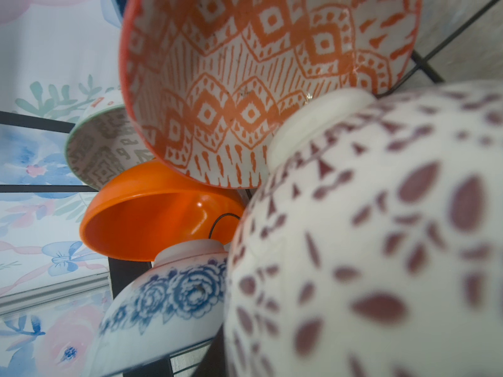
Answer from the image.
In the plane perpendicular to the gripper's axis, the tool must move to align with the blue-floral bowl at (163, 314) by 4.8 centimeters to the left and 0.1 centimeters down.
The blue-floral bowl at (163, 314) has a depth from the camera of 9.3 centimeters.
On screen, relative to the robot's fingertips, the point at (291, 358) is lower.
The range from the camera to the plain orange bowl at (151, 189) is 12.8 centimeters.
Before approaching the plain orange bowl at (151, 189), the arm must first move 7.2 centimeters to the left and 3.0 centimeters up.
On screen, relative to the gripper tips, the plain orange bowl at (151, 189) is higher.
